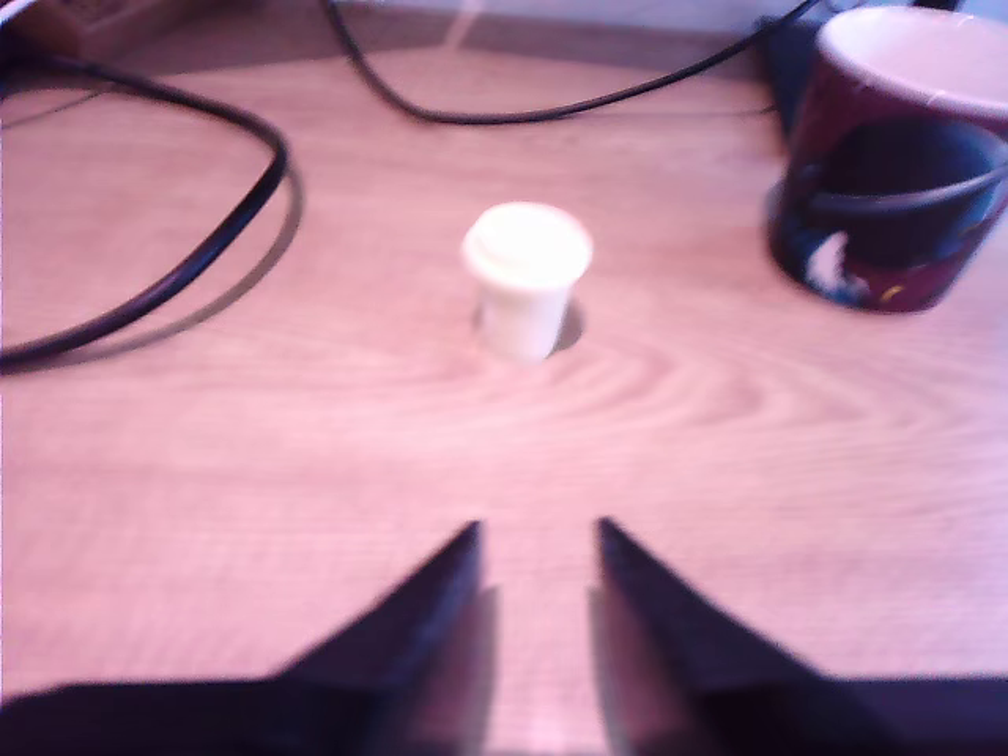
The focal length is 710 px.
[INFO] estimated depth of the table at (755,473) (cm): 20.5
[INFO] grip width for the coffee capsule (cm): 3.2
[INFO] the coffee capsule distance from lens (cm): 20.3
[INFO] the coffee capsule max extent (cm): 4.9
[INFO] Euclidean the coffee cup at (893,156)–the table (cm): 10.8
